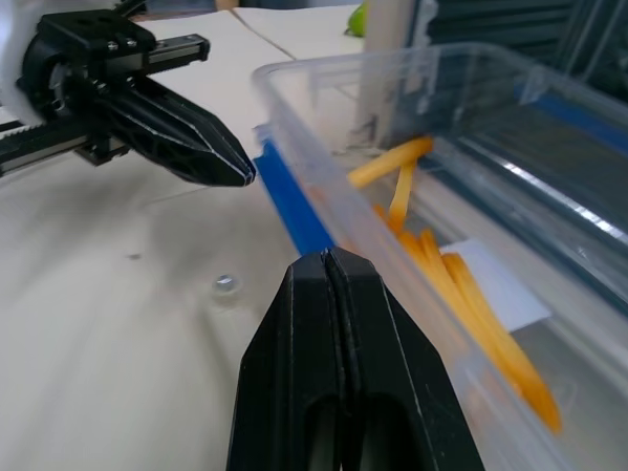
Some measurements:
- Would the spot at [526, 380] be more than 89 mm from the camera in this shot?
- yes
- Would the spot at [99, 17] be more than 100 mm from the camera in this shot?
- yes
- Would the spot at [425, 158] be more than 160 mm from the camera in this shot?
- yes
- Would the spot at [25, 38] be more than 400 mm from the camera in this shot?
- no
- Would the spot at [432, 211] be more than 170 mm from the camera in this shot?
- yes
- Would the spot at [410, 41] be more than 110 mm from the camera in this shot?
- yes
